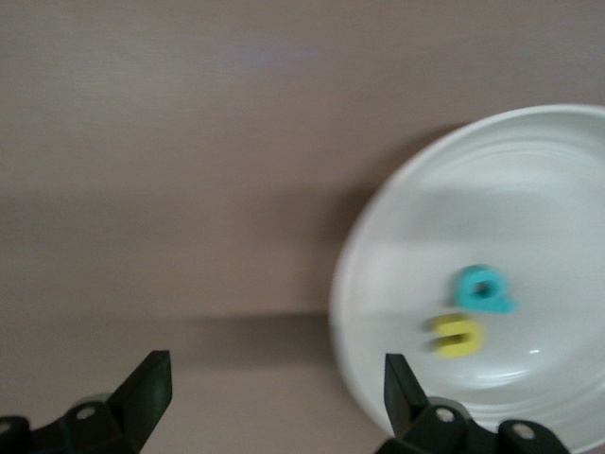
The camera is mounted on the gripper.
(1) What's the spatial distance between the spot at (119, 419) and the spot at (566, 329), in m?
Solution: approx. 0.233 m
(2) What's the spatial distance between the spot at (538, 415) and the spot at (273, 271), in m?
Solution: approx. 0.184 m
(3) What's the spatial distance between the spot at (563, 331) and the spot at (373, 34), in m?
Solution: approx. 0.198 m
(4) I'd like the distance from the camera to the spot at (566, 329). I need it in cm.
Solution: approx. 21.2 cm
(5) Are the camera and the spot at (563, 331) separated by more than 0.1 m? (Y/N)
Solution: Y
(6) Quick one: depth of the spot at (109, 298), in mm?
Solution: approx. 211 mm
